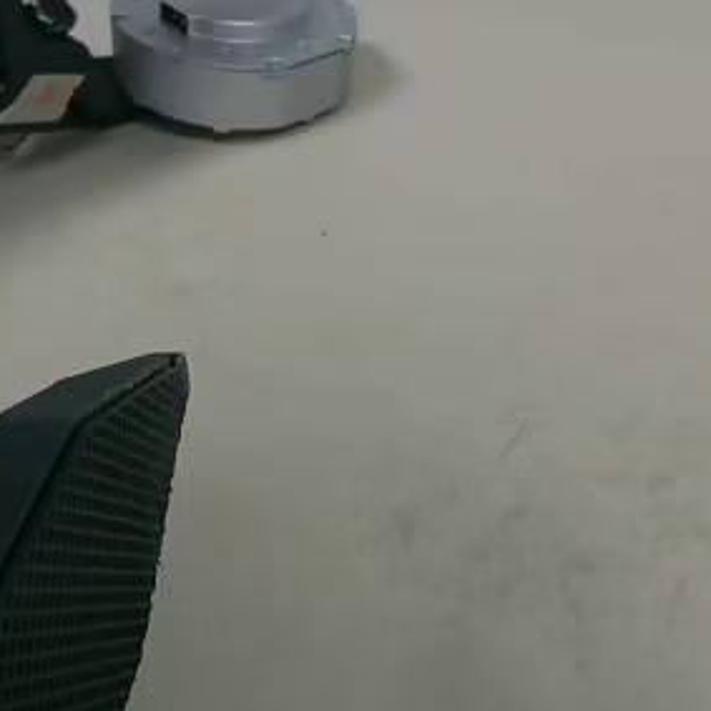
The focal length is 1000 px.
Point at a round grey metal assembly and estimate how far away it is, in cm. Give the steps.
Pixel: (249, 51)
Edges: (117, 60), (354, 38)
Apparent size = √((354 - 117)² + (60 - 38)²) = 238 px
True size ≈ 8.4 cm
Distance from the camera = focal length × true size / apparent size = 1000 × 8.4 / 238 = 35.3 cm
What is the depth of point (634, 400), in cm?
23.6
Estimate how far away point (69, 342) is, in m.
0.27
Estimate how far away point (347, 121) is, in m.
0.36
